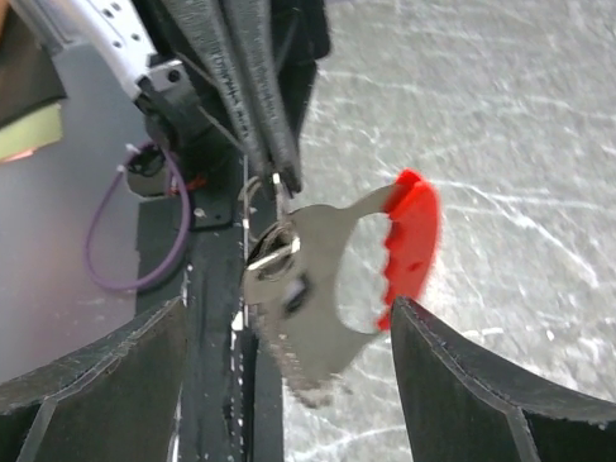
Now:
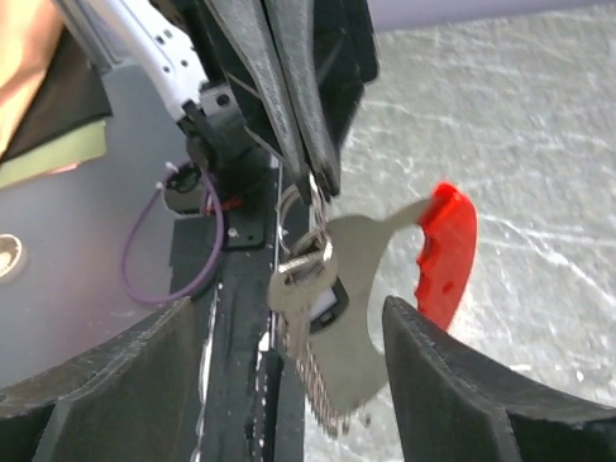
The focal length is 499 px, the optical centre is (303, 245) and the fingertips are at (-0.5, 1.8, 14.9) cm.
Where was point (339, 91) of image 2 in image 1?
[295, 68]
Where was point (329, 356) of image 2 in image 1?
[303, 336]
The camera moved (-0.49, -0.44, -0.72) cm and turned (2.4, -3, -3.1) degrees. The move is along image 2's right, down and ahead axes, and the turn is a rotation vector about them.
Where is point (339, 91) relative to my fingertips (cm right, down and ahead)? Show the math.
In image 1: (295, 68)
Lens distortion: small
With the camera's turn undone = (295, 68) rotated by (-2.4, 3, 3.1) degrees = (330, 92)
Parallax in x = 330 - 339 = -9 px, too small to triangulate
Depth ≈ 20.0 cm
Right of the camera = (x - centre x) · depth / focal length = (339 - 303) · 20.0 / 499 = 1.4 cm
Down from the camera = (y - centre y) · depth / focal length = (91 - 245) · 20.0 / 499 = -6.2 cm
Offset = (right, down, depth) - fingertips = (1.4, -6.2, 20.0) - (-0.5, 1.8, 14.9) = (1.9, -8.0, 5.1) cm
Between the fingers? no
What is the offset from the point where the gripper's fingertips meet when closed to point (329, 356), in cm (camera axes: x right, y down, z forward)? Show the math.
In image 1: (303, 336)
Lens distortion: small
With the camera's turn undone = (303, 336) rotated by (-2.4, 3, 3.1) degrees = (324, 358)
Parallax in x = 324 - 329 = -5 px, too small to triangulate
Depth ≈ 19.0 cm
Right of the camera = (x - centre x) · depth / focal length = (329 - 303) · 19.0 / 499 = 1.0 cm
Down from the camera = (y - centre y) · depth / focal length = (356 - 245) · 19.0 / 499 = 4.2 cm
Offset = (right, down, depth) - fingertips = (1.0, 4.2, 19.0) - (-0.5, 1.8, 14.9) = (1.5, 2.4, 4.1) cm
Between the fingers? no
